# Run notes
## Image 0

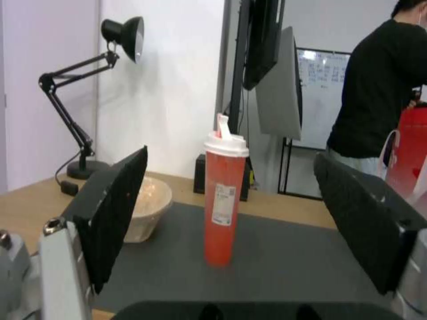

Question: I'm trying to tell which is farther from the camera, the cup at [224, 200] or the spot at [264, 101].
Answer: The spot at [264, 101].

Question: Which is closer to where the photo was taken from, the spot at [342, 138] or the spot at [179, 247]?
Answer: The spot at [179, 247].

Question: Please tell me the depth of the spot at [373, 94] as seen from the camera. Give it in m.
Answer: About 1.18 meters.

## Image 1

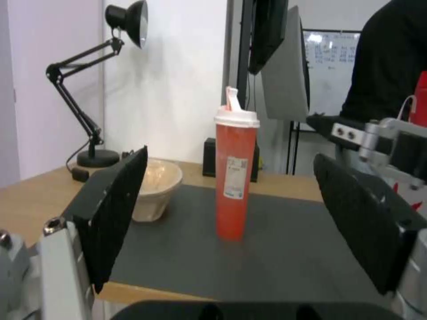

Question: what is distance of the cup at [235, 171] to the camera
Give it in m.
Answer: About 0.39 meters.

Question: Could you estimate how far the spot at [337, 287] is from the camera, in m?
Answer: About 0.33 meters.

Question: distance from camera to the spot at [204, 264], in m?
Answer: About 0.36 meters.

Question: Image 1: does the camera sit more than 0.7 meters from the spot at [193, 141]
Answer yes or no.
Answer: Yes.

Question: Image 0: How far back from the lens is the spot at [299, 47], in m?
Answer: About 2.80 meters.

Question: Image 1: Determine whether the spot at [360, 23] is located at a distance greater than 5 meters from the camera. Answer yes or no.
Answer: No.

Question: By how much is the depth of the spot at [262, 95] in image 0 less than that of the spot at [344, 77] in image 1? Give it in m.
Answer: 0.55 meters.

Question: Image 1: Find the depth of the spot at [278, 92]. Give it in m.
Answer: About 2.01 meters.

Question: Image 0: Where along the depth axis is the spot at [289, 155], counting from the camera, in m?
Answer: About 2.30 meters.

